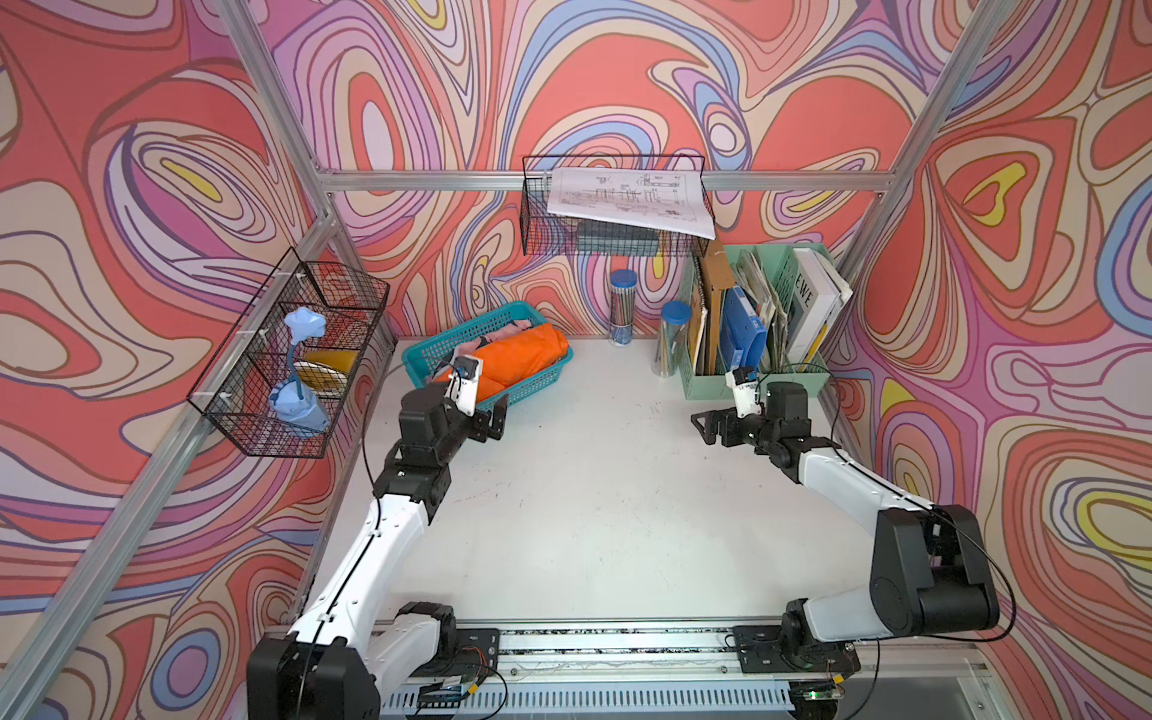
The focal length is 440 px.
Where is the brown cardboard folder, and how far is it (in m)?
(716, 266), 0.903 m
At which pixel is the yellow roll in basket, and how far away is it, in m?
(323, 372), 0.716 m
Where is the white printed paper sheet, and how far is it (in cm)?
(660, 200), 84.6 cm
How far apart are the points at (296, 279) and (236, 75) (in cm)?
33.6
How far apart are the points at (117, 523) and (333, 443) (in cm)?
47.9
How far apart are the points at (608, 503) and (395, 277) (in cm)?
76.6
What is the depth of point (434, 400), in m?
0.597
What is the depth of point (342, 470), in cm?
102.5
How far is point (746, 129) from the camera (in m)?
0.867
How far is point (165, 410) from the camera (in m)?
0.593
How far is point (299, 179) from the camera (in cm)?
87.5
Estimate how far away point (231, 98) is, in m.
0.711
